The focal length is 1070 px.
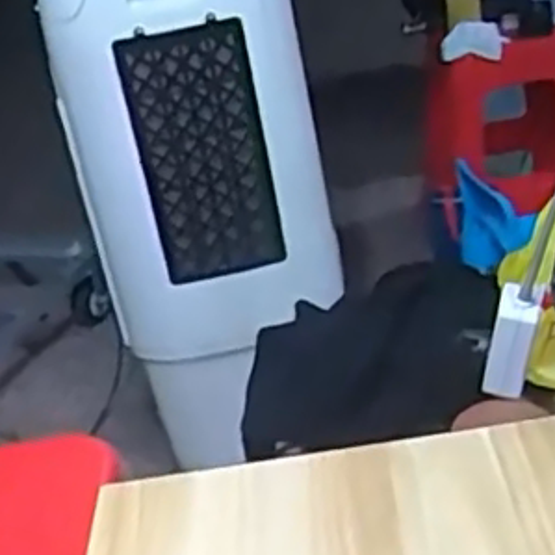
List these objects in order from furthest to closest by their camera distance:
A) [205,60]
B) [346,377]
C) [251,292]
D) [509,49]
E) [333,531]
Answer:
[509,49] → [251,292] → [205,60] → [346,377] → [333,531]

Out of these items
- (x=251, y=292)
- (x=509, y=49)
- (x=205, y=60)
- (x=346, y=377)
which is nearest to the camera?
(x=346, y=377)

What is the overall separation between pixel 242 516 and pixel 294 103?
913 millimetres

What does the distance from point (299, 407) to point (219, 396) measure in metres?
0.498

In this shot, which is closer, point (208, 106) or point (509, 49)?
point (208, 106)

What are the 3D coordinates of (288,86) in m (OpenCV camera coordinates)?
(0.017, -0.284, 1.588)

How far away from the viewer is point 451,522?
739 millimetres

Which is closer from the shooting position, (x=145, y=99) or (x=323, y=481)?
(x=323, y=481)

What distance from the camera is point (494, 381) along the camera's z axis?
35.77 inches

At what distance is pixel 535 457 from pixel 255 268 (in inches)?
32.84

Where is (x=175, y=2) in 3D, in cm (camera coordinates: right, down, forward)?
(-13.5, -36.4, 142.4)

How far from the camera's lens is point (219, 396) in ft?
5.566

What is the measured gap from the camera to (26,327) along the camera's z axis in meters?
2.350

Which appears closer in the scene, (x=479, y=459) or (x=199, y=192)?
(x=479, y=459)

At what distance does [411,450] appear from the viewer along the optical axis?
815 millimetres

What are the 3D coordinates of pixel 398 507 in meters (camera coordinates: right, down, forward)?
(0.086, 0.164, 0.762)

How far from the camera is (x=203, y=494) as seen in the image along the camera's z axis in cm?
82.4

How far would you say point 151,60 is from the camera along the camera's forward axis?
1443 millimetres

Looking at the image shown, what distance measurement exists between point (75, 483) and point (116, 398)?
1008 millimetres

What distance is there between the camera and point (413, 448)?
0.815m

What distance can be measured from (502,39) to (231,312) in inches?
36.96

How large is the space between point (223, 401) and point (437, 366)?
61.5cm

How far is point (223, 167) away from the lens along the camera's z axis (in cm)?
152.8
